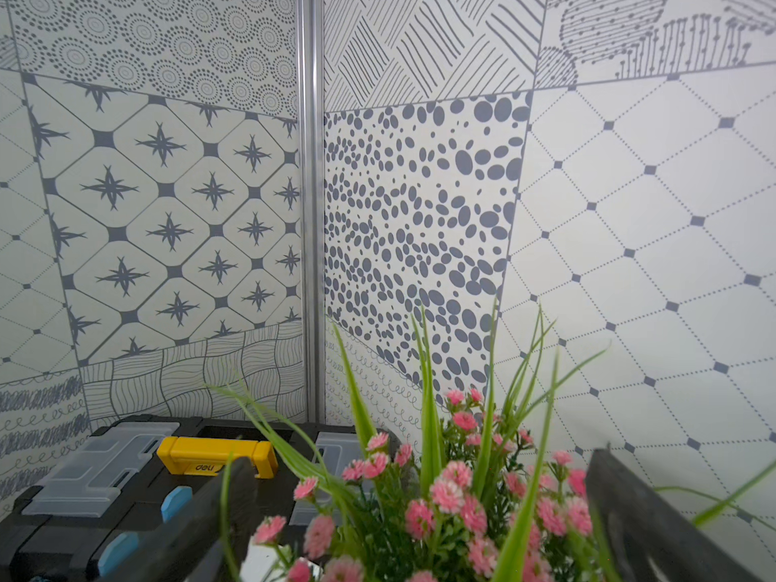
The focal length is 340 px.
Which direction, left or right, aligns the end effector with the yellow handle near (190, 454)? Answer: Should be left.
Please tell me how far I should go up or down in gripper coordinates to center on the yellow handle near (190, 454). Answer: Shift 24.4cm down.
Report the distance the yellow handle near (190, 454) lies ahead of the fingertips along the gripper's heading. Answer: About 19.1cm, forward only.
